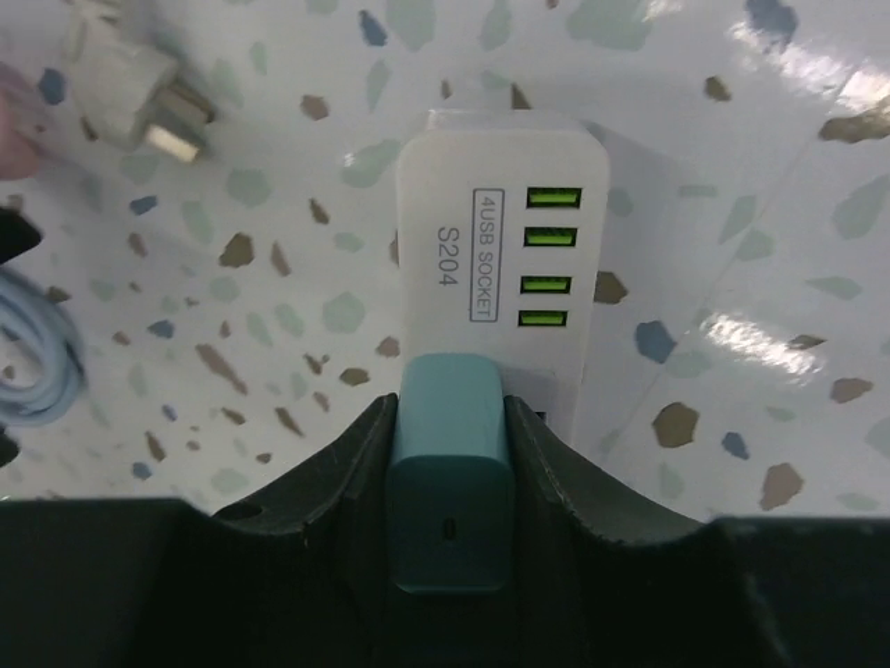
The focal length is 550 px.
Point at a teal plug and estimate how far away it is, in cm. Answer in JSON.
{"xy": [449, 479], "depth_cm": 11.5}
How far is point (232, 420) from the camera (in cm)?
26.1
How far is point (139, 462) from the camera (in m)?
0.302
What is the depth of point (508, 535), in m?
0.121
